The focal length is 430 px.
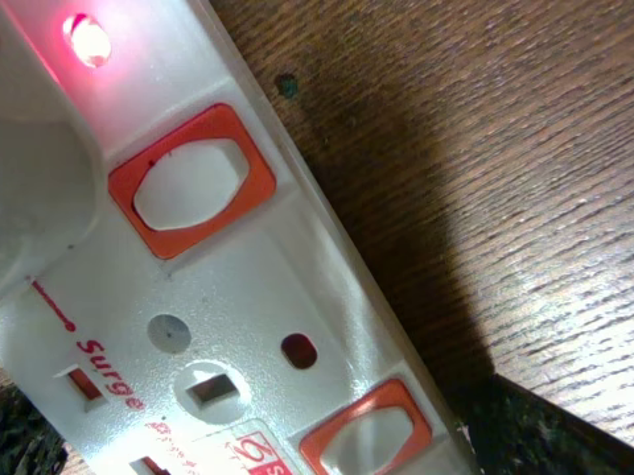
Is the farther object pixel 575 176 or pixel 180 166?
pixel 575 176

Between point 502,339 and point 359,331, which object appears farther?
point 502,339

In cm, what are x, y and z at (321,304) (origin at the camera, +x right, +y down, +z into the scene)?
(0.1, 1.0, 6.7)

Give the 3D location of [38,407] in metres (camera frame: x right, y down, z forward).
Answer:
(-0.053, 0.032, 0.076)

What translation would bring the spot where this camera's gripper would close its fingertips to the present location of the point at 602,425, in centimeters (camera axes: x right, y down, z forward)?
(7.2, 0.6, 0.5)

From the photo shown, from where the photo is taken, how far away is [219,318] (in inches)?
2.61

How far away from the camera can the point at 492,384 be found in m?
0.093

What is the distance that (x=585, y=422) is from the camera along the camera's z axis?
7.5 cm

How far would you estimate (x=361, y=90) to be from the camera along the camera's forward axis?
0.249 ft

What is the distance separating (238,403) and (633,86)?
84mm

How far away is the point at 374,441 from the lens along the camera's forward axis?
2.98 inches

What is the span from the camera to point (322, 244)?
6.7 centimetres

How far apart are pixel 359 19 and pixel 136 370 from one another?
0.070 metres

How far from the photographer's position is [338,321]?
2.70 inches

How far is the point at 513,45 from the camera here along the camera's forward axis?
73 mm

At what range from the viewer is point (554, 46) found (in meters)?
0.073

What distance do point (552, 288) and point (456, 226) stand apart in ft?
0.077

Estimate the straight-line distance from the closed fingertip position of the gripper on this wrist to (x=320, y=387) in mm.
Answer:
27

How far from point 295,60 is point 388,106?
18mm

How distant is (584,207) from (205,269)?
0.225 ft

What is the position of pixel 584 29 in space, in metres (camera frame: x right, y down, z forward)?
(0.042, -0.033, 0.073)

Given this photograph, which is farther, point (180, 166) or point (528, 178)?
point (528, 178)

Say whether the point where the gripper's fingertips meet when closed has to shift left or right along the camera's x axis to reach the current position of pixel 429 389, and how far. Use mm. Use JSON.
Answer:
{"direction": "right", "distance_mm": 31}

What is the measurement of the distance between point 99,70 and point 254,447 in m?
0.066
